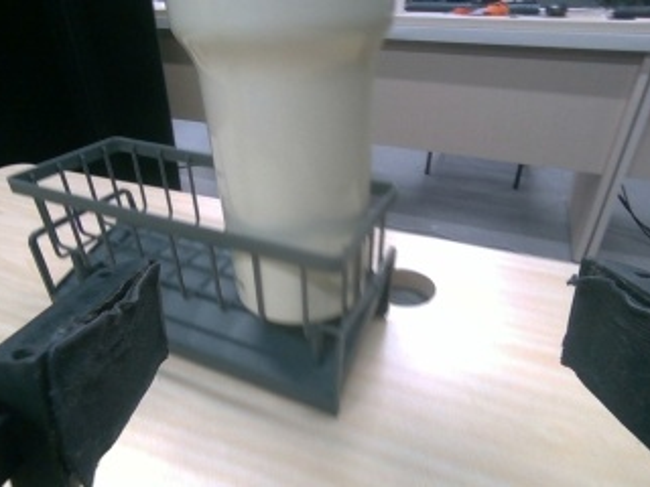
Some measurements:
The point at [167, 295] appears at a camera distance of 12 in.
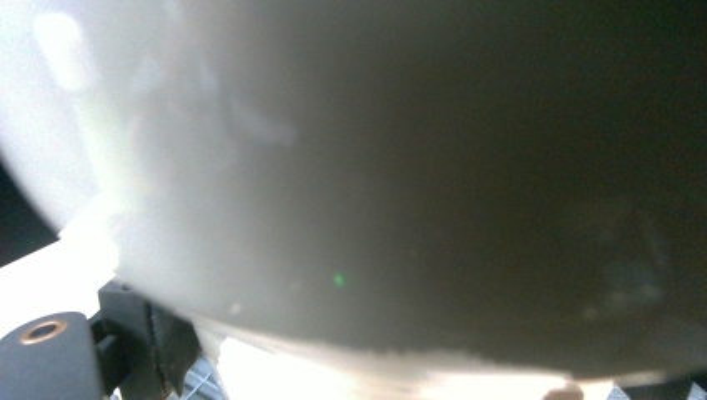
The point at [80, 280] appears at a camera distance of 16 in.
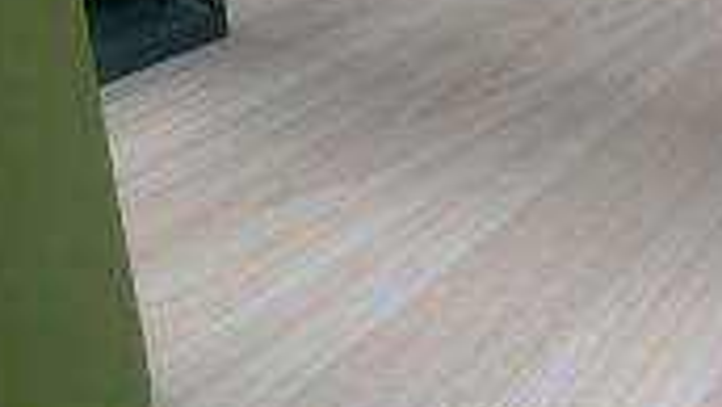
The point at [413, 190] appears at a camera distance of 12 in.
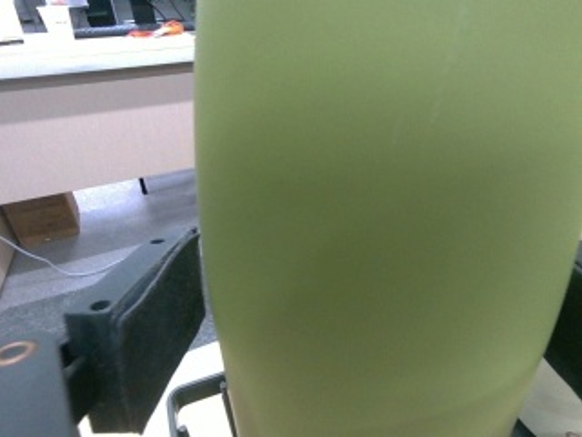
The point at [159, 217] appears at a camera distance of 71 in.
